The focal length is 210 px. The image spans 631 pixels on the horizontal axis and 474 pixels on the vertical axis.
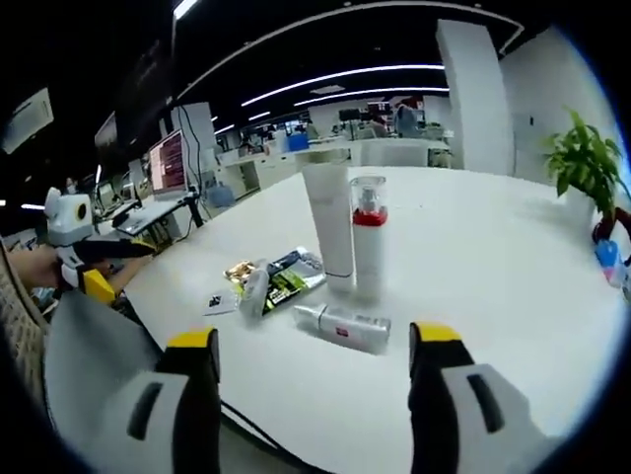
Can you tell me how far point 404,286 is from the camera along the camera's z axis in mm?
286

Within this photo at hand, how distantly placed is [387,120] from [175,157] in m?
4.54

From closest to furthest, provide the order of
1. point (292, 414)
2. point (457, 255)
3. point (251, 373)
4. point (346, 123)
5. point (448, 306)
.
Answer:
1. point (292, 414)
2. point (251, 373)
3. point (448, 306)
4. point (457, 255)
5. point (346, 123)

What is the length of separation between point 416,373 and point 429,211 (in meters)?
0.51

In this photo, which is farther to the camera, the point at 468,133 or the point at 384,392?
the point at 468,133

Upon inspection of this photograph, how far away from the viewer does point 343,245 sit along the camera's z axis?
10.41 inches

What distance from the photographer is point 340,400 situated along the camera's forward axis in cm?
16.0

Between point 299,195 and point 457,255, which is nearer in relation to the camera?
point 457,255

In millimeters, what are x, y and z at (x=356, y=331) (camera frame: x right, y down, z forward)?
(48, 106, 212)

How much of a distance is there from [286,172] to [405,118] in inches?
101.91

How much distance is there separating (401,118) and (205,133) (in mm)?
4425

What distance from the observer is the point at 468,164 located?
1893mm

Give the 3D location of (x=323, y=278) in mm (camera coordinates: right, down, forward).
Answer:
(18, 70, 338)

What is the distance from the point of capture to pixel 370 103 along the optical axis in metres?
4.20

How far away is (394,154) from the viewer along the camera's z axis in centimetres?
111.3

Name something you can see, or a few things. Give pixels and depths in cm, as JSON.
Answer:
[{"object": "tube", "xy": [325, 222], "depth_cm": 25.9}]

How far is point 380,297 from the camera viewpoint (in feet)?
0.91

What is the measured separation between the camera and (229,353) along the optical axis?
0.23 meters
